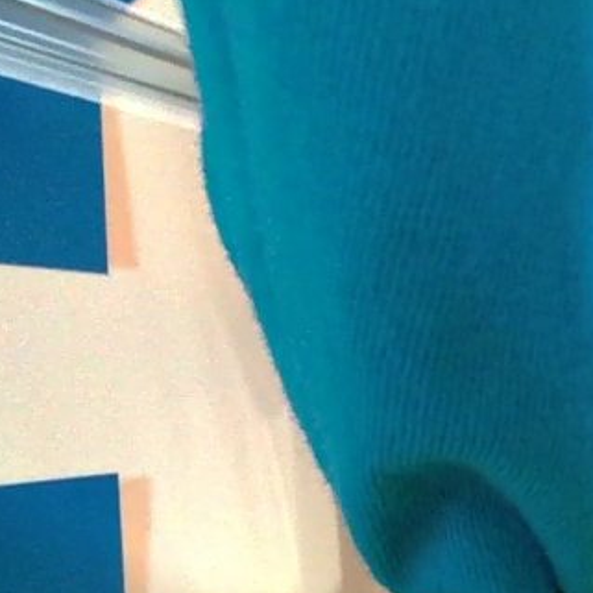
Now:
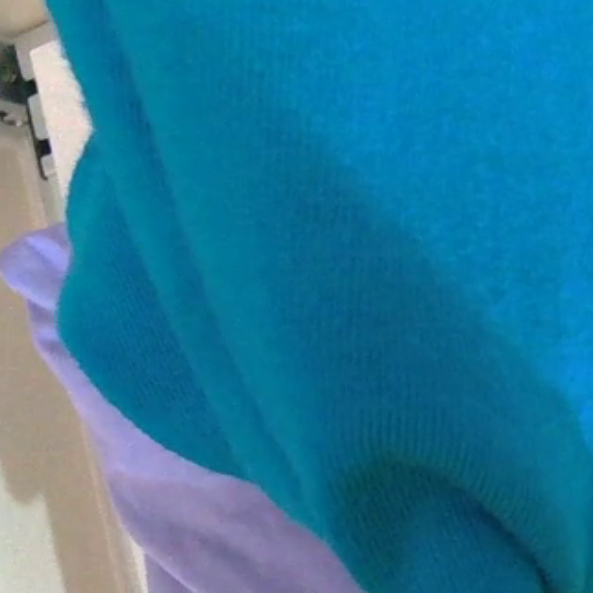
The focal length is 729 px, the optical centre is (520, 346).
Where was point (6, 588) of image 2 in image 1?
[299, 477]
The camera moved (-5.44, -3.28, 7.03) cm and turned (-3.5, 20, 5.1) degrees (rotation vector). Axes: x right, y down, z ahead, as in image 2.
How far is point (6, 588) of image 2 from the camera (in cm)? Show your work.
Match in image 1: (299, 477)
Lens distortion: too large to triangulate
Depth: about 32.6 cm
